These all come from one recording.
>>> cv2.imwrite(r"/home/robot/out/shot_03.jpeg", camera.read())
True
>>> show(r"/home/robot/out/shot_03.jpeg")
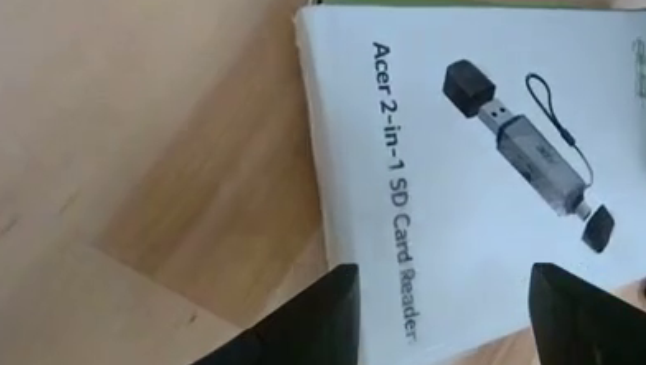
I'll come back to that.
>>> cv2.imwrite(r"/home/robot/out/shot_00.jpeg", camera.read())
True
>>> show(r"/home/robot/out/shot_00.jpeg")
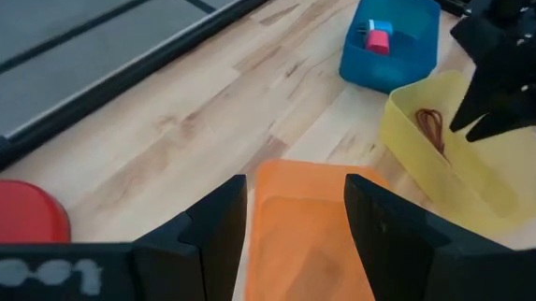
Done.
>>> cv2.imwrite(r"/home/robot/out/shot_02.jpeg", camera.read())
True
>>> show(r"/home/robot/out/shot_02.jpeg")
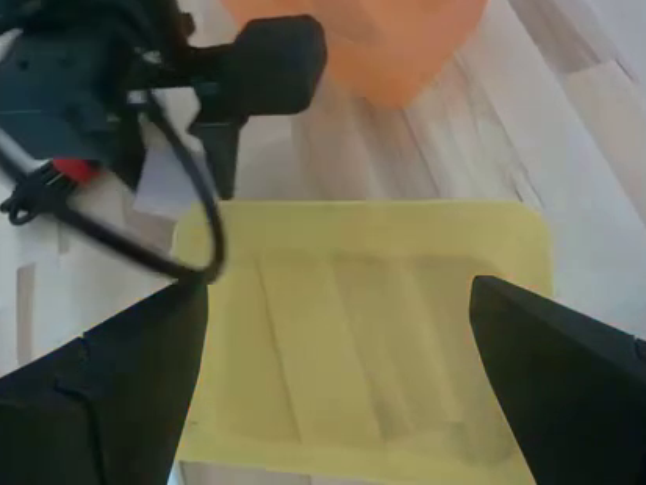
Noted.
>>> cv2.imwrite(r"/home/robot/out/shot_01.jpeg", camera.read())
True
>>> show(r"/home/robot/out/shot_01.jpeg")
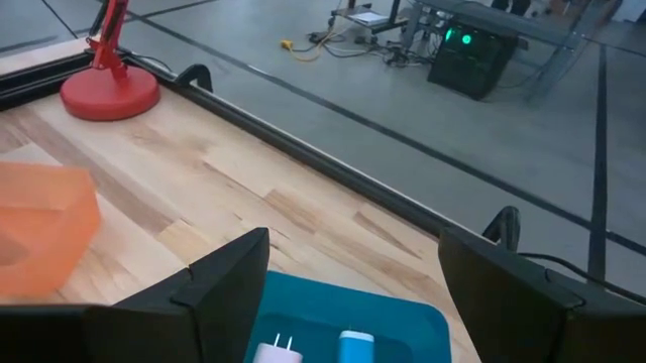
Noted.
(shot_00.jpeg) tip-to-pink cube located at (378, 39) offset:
right: 15.7 centimeters, up: 3.5 centimeters, forward: 40.2 centimeters
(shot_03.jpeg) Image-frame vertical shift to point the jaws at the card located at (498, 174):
up
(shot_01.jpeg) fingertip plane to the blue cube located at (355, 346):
13.0 centimeters
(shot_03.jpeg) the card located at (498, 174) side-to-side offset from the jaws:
right: 1.3 centimeters
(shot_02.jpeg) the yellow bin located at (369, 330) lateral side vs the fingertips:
right
